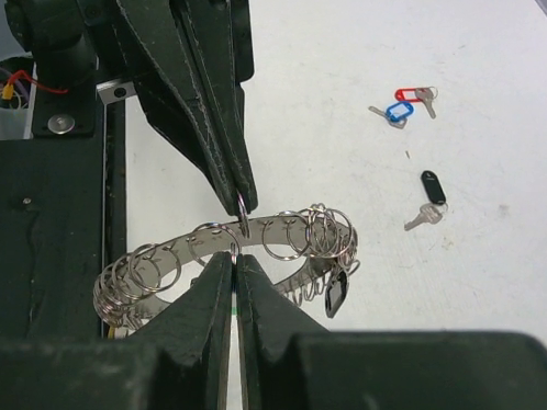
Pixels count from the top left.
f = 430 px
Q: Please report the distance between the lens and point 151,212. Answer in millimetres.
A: 457 mm
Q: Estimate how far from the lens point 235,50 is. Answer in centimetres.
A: 20.5 cm
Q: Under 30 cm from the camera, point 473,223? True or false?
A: false
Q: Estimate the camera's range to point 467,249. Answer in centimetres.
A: 49.8 cm
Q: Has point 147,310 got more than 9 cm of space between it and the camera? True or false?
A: true
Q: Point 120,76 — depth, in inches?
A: 8.1 in
